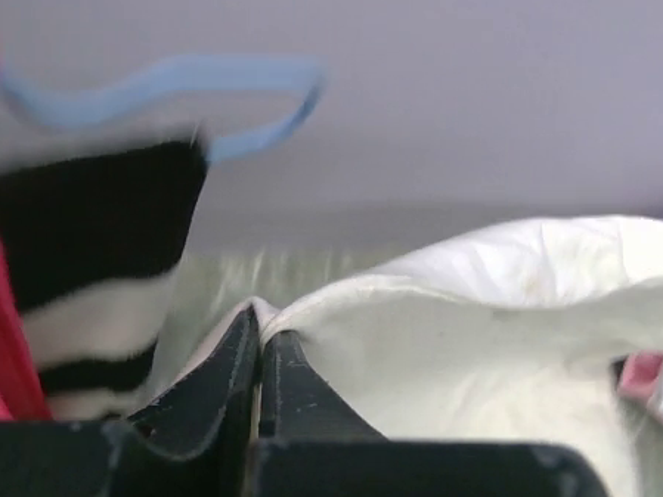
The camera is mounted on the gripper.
Operator: What distance is the spot at (535, 40) from the camera at in centimetres?
Robot: 35.4 centimetres.
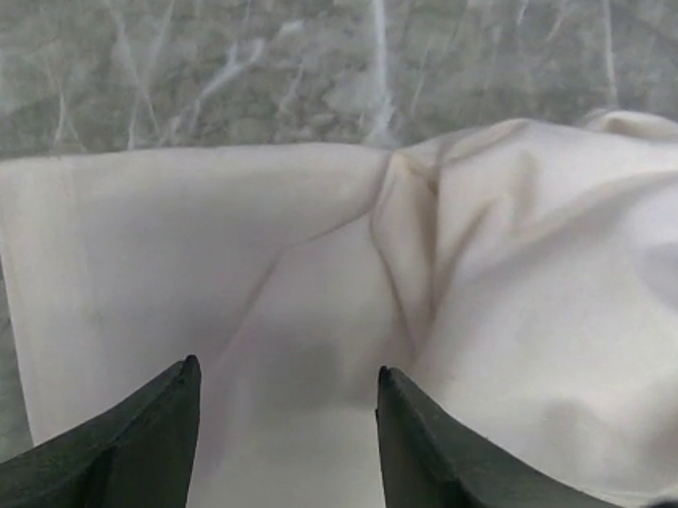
Operator: What distance is the spot at (381, 91) from the camera at in centimetres?
Robot: 22.5 centimetres.
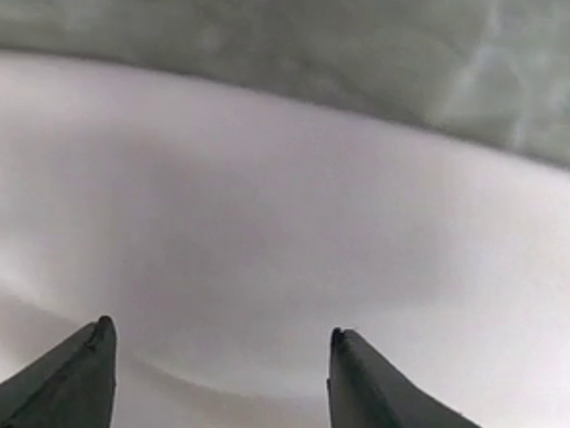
Operator: What distance is the spot at (390, 225) from the camera at in centimetres?
Robot: 17.4 centimetres.
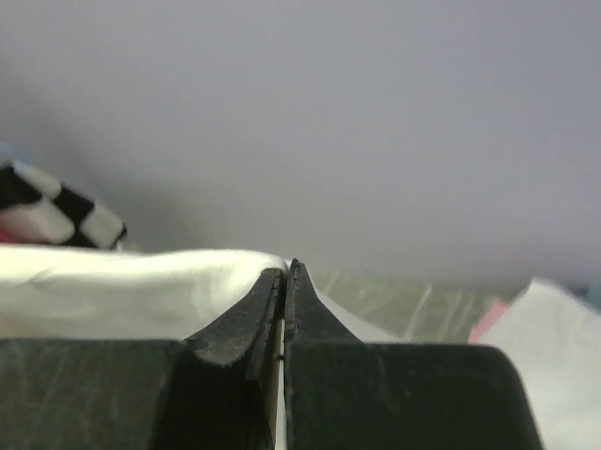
Operator: What distance is the spot at (243, 349) from the camera at in centimetres?
Robot: 7.0 centimetres.
